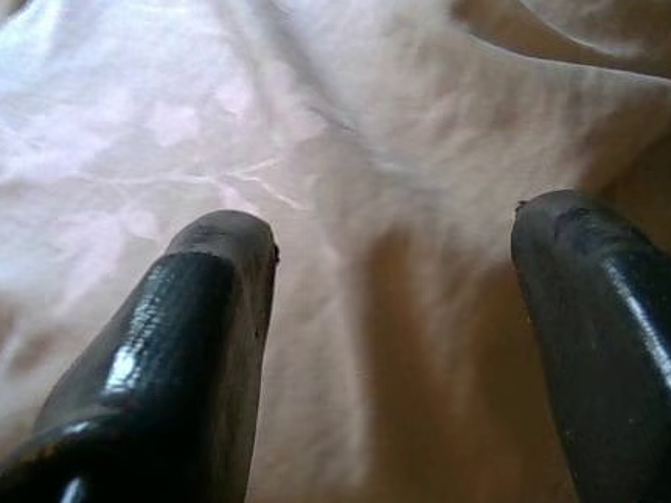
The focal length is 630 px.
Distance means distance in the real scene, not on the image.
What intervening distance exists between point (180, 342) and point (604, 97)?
161 millimetres

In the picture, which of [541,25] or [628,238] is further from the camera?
[541,25]

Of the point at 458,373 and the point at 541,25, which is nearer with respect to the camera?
the point at 458,373

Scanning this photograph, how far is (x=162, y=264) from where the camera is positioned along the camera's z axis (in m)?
0.07

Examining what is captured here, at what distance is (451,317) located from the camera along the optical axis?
148mm

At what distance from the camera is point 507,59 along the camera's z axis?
7.79 inches

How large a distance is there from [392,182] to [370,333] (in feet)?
0.15

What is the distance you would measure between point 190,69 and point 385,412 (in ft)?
0.59

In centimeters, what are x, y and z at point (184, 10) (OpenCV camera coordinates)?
(-6.9, -11.0, 30.0)

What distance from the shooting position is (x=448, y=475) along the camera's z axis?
14.2 cm

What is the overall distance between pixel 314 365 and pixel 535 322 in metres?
0.07

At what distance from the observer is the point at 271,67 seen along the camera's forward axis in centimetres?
24.2

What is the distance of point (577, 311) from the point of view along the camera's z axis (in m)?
0.07

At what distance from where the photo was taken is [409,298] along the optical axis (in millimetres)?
153

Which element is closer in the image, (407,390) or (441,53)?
(407,390)

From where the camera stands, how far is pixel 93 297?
206 mm

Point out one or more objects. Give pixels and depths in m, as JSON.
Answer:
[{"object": "pillow cloth", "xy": [364, 233], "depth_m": 0.167}]

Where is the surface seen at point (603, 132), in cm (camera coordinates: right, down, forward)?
(7.5, -3.3, 17.2)
